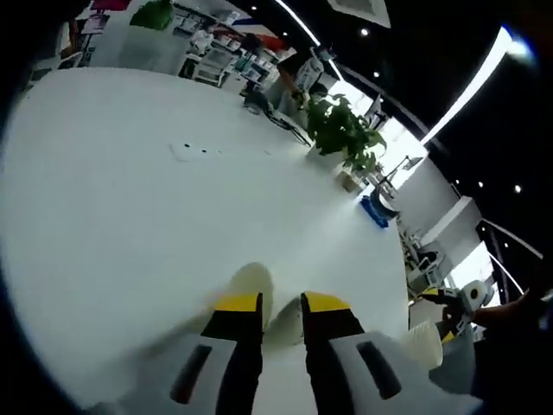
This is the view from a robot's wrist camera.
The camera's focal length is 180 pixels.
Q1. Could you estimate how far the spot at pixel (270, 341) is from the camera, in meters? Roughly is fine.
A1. 0.14

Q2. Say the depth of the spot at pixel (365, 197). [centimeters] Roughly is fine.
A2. 78

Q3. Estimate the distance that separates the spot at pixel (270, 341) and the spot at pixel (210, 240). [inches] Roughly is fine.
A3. 5

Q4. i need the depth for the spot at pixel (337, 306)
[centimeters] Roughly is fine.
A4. 8

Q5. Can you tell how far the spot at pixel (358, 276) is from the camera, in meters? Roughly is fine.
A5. 0.33

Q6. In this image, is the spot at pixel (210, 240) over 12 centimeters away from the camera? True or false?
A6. True

